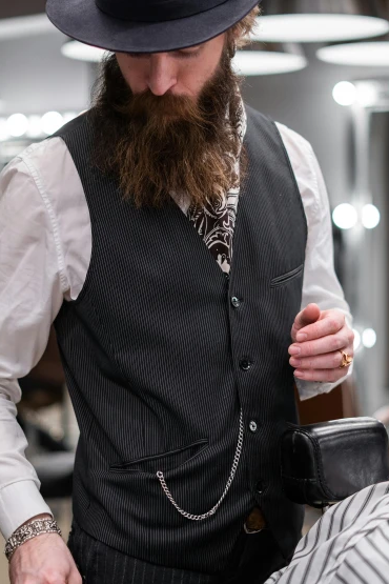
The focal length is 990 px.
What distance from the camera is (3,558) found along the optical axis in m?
4.70

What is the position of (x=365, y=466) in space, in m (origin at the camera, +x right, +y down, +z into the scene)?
(0.25, 0.26, 1.47)

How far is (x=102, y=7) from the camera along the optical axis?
56.7 inches

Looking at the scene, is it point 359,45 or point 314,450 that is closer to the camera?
point 314,450

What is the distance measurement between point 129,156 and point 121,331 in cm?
26

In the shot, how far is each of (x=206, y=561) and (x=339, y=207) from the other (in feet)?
13.9

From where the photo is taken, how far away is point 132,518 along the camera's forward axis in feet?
4.75

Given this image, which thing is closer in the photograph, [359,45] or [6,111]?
[359,45]

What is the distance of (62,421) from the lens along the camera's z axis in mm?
6611

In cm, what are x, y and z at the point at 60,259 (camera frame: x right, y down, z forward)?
(-20, -5, 146)

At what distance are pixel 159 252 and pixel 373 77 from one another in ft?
13.9

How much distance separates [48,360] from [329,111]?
2063 mm

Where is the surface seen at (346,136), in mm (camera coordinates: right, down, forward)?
(846, -867, 5545)

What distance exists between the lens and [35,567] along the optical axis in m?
1.32

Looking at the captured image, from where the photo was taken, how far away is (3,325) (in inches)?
57.3

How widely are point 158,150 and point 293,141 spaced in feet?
1.05

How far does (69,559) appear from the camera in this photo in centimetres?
135

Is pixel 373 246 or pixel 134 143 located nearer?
pixel 134 143

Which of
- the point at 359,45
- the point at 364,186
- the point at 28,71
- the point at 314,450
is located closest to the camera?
the point at 314,450

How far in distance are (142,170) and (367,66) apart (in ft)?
13.9

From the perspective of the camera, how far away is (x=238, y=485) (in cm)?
148

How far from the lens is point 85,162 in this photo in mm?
1496

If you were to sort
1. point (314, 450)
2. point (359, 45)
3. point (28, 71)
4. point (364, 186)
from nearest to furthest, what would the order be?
point (314, 450)
point (359, 45)
point (364, 186)
point (28, 71)
